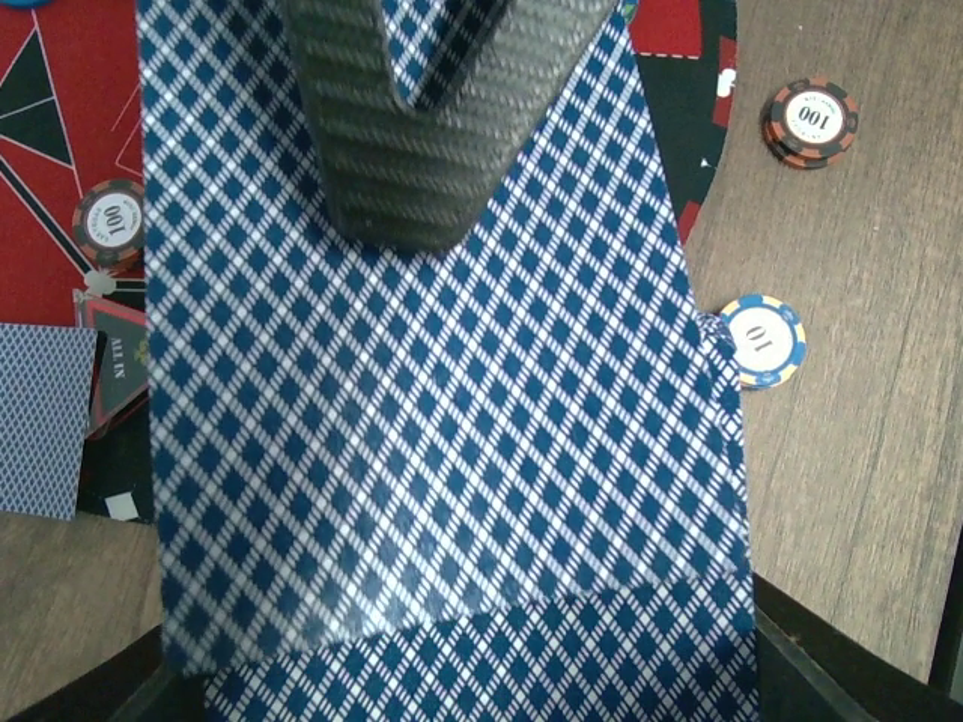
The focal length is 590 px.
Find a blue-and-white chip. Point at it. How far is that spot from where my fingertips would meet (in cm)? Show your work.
Where the fingertips would meet: pixel (491, 580), depth ≈ 9.5 cm
Blue-and-white chip: pixel (768, 331), depth ≈ 25.4 cm
Forward = object depth − fingertip depth = 25.4 − 9.5 = 15.9 cm
Right of the fingertips ≈ 12.1 cm
Down from the fingertips ≈ -5.0 cm
Distance = √(forward² + right² + down²) = √(15.9² + 12.1² + (-5.0)²) = 20.6 cm
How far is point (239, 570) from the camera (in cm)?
6.0
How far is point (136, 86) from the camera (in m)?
0.29
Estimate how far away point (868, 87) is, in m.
0.28
